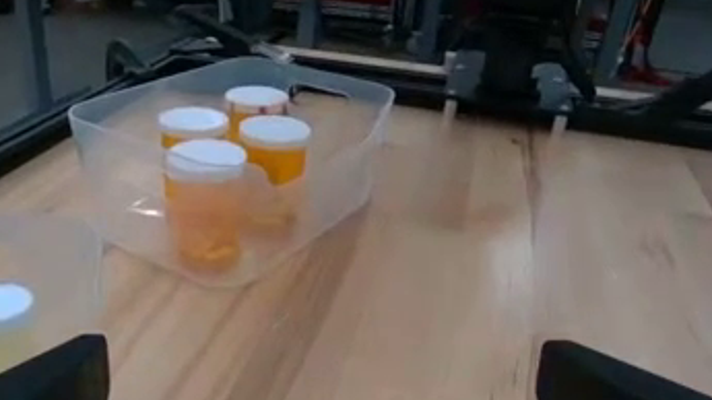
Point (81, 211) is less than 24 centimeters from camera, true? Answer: No
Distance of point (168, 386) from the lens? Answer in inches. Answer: 12.0
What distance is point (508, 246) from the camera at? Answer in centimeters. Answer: 47.4
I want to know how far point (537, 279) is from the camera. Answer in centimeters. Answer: 43.9
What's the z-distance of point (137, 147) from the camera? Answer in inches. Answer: 14.9
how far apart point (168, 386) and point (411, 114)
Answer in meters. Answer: 0.473
